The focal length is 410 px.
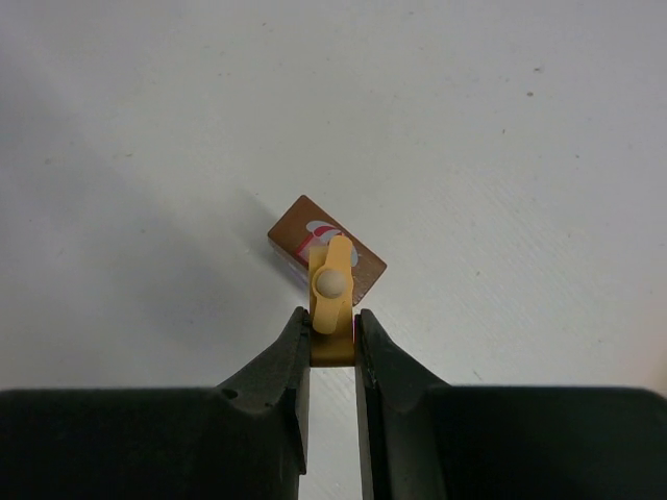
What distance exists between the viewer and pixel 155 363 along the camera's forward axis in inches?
11.27

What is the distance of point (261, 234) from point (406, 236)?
0.114 m

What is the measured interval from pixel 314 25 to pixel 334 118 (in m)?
0.083

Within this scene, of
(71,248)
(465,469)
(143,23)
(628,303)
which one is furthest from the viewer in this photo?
(628,303)

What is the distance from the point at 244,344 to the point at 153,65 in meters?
0.227

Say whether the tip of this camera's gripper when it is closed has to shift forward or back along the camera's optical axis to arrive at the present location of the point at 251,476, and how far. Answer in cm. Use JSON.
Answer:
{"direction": "back", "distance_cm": 9.6}

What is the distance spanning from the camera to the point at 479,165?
1.133 feet

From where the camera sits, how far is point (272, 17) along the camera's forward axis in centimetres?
33.6

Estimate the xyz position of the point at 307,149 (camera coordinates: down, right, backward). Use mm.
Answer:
(-82, -24, -325)

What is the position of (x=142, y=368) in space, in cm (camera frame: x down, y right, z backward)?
(8.1, -13.7, -28.4)

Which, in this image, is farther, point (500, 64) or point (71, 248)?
point (500, 64)

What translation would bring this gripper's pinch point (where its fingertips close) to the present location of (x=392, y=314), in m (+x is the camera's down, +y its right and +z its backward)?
(0.024, 0.043, -0.168)

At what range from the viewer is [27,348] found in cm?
27.5

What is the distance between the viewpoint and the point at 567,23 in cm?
37.9

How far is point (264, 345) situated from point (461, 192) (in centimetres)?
19.9

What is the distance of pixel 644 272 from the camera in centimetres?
35.4

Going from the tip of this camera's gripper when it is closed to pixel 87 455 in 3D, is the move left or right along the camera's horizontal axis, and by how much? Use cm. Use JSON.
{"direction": "left", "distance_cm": 1.7}

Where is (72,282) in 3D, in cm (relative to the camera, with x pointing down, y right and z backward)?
(2.1, -18.7, -28.5)

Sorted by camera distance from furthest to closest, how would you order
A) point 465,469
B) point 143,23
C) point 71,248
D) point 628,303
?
1. point 628,303
2. point 143,23
3. point 71,248
4. point 465,469

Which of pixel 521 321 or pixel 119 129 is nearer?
pixel 119 129

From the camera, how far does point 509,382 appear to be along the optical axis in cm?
32.3

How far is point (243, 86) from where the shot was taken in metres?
0.324

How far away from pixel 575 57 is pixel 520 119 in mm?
89

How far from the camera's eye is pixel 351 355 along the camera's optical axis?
0.137 m

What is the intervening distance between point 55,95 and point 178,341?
0.673ft

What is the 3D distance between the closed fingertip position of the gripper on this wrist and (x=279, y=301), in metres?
0.163

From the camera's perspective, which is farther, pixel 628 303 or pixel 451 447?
pixel 628 303
